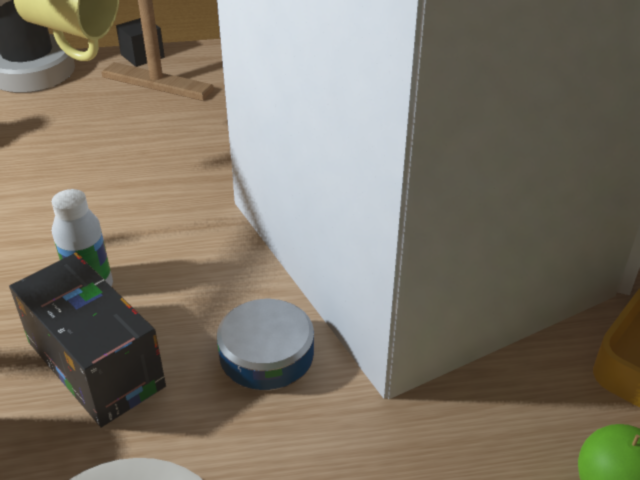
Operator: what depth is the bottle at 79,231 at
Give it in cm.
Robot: ~72.3 cm
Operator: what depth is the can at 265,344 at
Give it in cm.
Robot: ~68.0 cm
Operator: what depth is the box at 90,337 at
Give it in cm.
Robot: ~63.3 cm
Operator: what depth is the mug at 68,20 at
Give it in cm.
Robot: ~79.4 cm
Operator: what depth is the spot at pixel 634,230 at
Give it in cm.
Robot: ~71.8 cm
